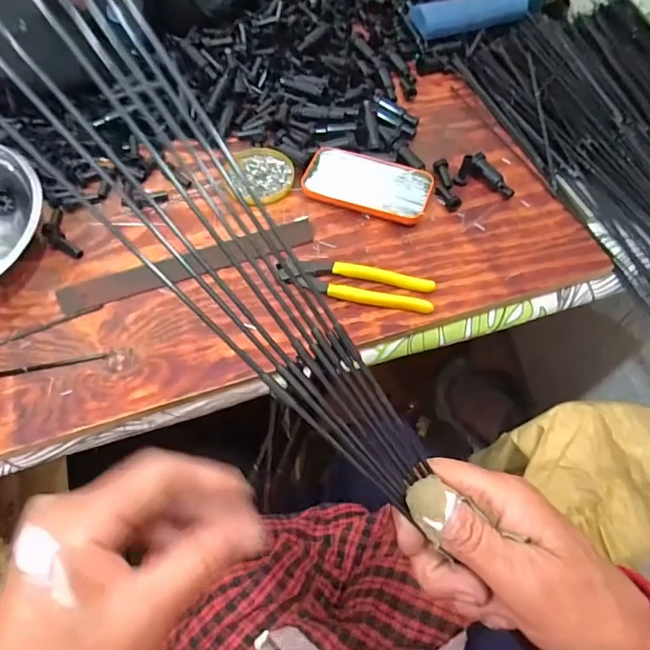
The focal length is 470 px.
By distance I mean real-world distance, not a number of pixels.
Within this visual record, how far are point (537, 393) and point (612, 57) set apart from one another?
728mm

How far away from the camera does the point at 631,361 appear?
82.5cm

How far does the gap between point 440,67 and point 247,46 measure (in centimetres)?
27.9

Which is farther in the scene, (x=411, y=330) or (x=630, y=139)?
(x=630, y=139)

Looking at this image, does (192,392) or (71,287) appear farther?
(71,287)

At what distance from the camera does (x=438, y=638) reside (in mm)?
403

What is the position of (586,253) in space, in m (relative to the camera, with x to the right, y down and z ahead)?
(0.291, -0.080, 0.523)

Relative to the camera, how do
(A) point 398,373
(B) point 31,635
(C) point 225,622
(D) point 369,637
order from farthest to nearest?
1. (A) point 398,373
2. (C) point 225,622
3. (D) point 369,637
4. (B) point 31,635

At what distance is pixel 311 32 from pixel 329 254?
0.390m

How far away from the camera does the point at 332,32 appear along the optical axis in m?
0.704

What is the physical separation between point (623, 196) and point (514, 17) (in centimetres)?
31.2

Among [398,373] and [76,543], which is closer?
[76,543]

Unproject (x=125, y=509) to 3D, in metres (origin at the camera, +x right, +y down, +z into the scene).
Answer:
(-0.085, 0.078, 0.199)

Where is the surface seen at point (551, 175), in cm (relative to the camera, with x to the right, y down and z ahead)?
(28.2, -18.6, 58.5)

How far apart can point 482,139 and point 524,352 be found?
0.660m

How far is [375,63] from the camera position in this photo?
67.3cm

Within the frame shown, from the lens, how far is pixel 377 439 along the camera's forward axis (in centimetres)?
23.1

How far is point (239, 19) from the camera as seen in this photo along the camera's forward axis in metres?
0.672

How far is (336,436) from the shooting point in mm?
227

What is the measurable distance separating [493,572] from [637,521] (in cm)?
57.0

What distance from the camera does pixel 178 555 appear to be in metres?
0.204

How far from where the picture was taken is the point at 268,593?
0.462 m

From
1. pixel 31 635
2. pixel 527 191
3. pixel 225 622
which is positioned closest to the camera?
pixel 31 635
